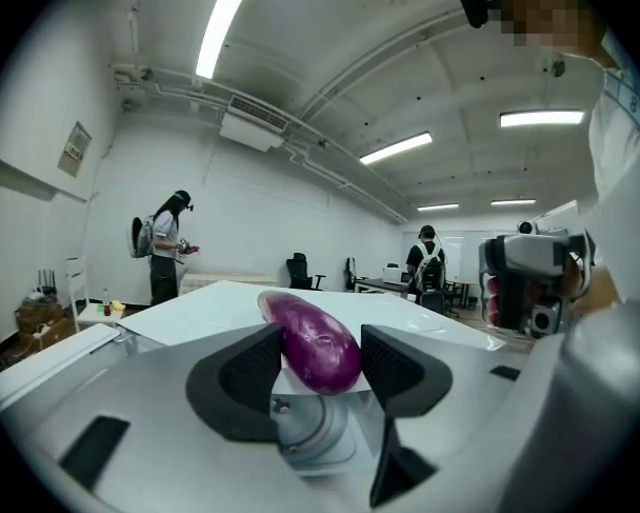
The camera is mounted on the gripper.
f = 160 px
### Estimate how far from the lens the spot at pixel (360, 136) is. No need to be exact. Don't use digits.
Nine feet

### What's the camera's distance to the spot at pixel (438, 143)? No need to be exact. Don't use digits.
Eight feet

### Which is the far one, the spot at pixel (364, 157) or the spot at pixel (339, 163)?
The spot at pixel (339, 163)

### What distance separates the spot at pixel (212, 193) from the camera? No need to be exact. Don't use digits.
Seven feet

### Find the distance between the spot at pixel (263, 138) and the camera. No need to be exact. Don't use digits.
Seven feet

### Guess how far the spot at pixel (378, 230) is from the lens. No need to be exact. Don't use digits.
Sixteen feet

